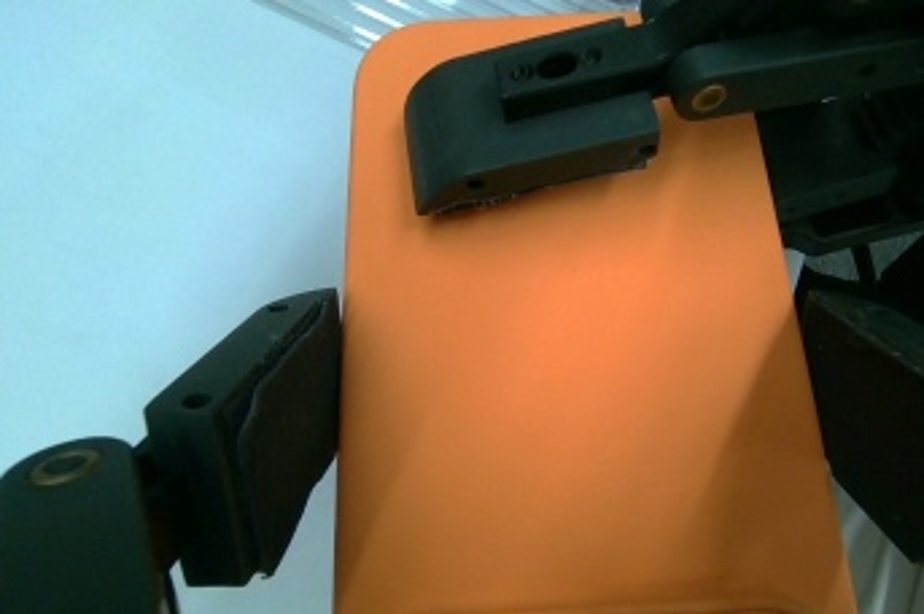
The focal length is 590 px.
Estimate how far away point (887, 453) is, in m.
0.073
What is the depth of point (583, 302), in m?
0.088
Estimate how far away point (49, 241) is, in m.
0.196
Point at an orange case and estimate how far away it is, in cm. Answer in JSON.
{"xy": [585, 504], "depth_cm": 8.2}
